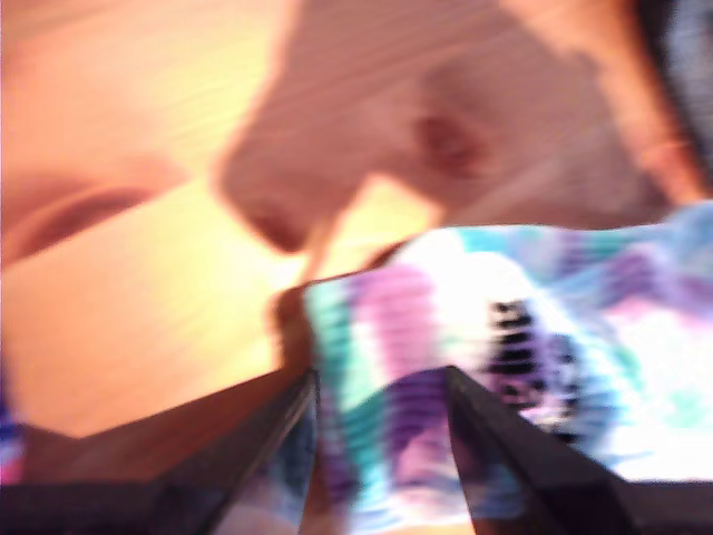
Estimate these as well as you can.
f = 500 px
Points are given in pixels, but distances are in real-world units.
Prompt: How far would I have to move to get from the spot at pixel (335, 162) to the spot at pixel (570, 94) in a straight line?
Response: Roughly 10.4 centimeters in a straight line.

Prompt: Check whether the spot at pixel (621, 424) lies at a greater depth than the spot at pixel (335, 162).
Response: Nope

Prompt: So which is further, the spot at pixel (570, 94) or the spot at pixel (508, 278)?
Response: My answer is the spot at pixel (570, 94).

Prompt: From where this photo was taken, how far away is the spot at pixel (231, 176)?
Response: Its depth is about 14.1 centimeters.

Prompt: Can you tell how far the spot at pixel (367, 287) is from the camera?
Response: Roughly 12.5 centimeters from the viewpoint.

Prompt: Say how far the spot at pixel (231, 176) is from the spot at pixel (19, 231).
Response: About 5.2 centimeters.

